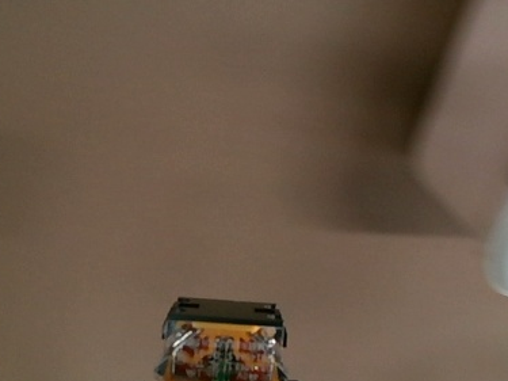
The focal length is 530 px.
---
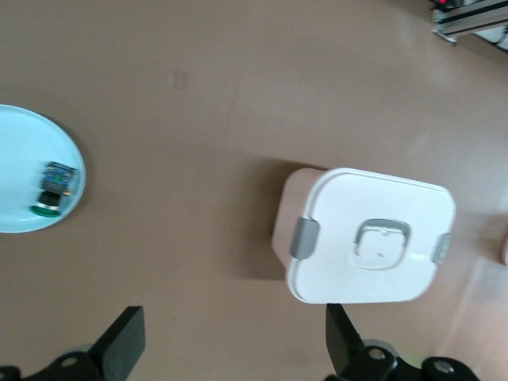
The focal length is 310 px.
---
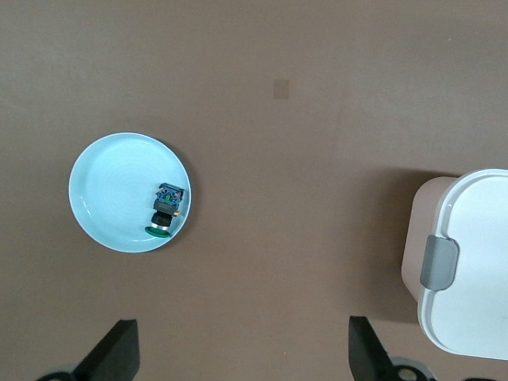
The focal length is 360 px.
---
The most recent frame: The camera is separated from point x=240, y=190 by 55.9cm.
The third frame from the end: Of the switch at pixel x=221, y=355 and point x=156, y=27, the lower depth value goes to the switch at pixel x=221, y=355.
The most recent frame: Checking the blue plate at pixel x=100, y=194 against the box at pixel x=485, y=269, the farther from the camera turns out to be the blue plate.
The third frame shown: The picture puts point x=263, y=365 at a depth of 60.2cm.
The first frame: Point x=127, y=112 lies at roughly 35.8cm from the camera.
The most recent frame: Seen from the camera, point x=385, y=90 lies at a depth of 53.1cm.
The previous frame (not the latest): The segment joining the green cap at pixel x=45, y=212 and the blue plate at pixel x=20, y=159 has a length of 8.5cm.
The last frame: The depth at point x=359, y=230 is 56.4cm.
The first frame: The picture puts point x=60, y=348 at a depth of 43.4cm.
